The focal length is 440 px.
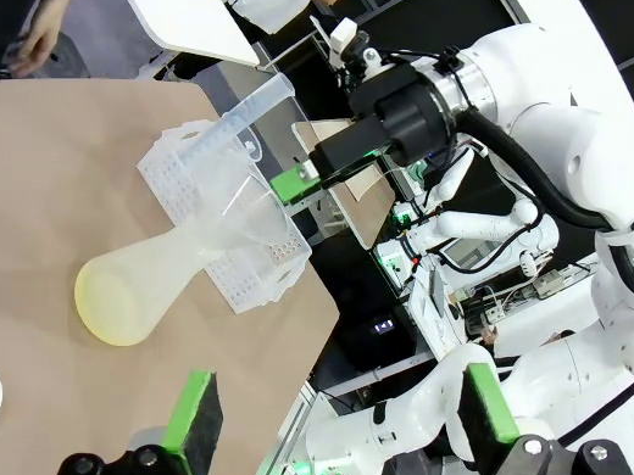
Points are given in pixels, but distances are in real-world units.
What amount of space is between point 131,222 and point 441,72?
1.354ft

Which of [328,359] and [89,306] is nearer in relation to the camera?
[89,306]

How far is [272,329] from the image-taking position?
2.280 feet

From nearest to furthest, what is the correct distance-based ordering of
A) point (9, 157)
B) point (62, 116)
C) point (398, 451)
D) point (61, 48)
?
point (9, 157) < point (62, 116) < point (398, 451) < point (61, 48)

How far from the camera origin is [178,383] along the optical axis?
475mm

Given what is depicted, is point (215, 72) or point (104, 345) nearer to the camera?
point (104, 345)

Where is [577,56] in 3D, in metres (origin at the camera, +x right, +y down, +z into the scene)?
(2.511, -1.811, 3.535)

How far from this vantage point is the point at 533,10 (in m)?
3.52

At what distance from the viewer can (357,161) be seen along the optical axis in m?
0.37

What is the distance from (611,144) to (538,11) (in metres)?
4.26

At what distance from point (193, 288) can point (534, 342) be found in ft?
12.82

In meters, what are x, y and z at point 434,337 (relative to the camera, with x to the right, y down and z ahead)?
(0.519, 0.444, 1.868)

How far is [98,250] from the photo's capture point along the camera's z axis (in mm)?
470

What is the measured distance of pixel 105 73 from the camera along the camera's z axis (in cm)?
203.9

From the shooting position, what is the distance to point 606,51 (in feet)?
11.19

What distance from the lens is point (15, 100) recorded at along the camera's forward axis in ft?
1.44

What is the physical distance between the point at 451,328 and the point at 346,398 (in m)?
0.76

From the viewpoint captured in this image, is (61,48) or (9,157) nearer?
(9,157)

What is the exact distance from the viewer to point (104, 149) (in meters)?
0.56

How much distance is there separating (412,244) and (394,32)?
3.35 metres

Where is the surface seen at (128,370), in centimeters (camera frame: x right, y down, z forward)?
(-20.1, 13.8, 42.3)

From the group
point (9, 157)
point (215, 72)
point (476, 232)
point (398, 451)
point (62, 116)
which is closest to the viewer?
point (9, 157)

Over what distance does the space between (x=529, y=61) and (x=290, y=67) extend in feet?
14.84
